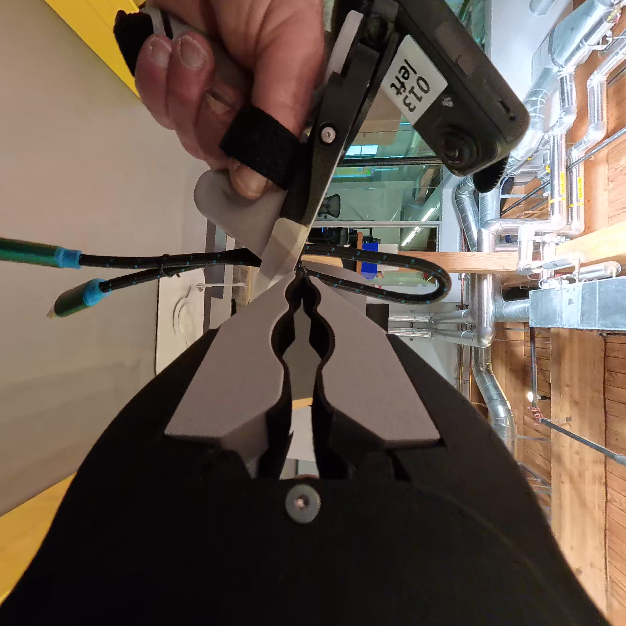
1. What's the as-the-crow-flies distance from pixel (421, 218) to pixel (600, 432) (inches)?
Straight line: 140.7 in.
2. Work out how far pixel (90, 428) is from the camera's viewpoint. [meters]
Depth: 0.370 m.
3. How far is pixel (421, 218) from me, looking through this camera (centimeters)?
497.3 cm from the camera.
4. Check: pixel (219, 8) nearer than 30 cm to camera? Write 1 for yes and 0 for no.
1
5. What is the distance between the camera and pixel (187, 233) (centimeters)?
Roughly 58.6 cm.
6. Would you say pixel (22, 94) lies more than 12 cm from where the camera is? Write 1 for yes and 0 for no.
1
